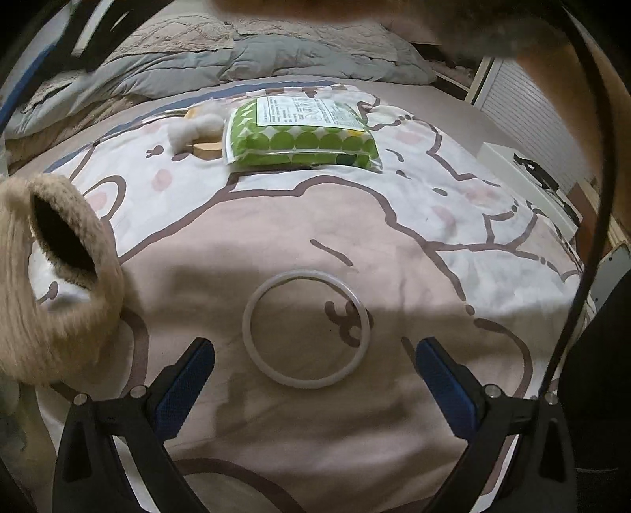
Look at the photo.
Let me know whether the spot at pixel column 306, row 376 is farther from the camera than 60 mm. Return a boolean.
true

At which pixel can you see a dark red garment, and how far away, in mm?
no dark red garment in view

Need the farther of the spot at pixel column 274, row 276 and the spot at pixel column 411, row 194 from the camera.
spot at pixel column 411, row 194

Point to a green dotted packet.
column 302, row 146

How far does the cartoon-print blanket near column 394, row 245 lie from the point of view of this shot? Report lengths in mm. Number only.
209

